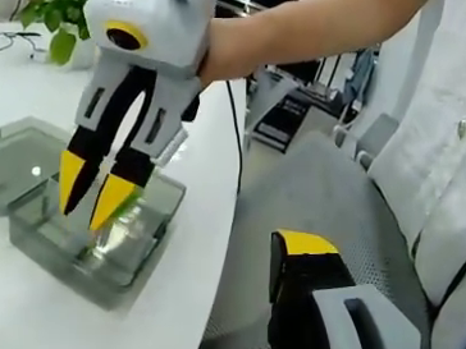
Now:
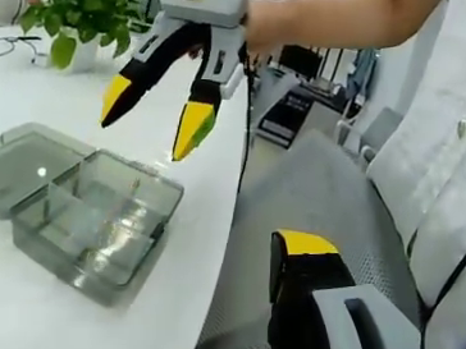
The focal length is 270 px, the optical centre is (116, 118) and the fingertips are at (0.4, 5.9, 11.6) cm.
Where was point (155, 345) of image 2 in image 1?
[157, 348]
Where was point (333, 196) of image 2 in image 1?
[330, 199]
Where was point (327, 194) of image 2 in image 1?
[324, 198]
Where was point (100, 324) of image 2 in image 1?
[101, 326]
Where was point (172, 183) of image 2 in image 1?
[173, 182]
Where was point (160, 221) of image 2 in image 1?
[163, 221]
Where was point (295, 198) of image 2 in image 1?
[292, 202]
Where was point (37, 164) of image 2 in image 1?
[32, 163]
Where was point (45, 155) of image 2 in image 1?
[43, 150]
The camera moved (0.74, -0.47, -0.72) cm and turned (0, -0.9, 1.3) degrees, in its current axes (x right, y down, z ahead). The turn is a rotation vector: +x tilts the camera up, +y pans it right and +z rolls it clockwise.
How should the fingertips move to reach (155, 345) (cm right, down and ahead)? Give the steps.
In image 1: (157, 348)
Lens distortion: too large to triangulate
Estimated depth ≈ 15.9 cm
Right of the camera ≈ 3.2 cm
Down from the camera ≈ 18.5 cm
From the fingertips = (right, down, depth) - fingertips = (3.2, 18.5, 15.9) - (0.4, 5.9, 11.6) = (2.8, 12.6, 4.3) cm
Between the fingers? no
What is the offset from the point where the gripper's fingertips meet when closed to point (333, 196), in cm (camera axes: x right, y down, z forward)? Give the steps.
In image 1: (330, 199)
Lens distortion: too large to triangulate
Estimated depth ≈ 21.6 cm
Right of the camera ≈ 23.9 cm
Down from the camera ≈ 8.6 cm
From the fingertips = (right, down, depth) - fingertips = (23.9, 8.6, 21.6) - (0.4, 5.9, 11.6) = (23.5, 2.7, 10.0) cm
Between the fingers? no
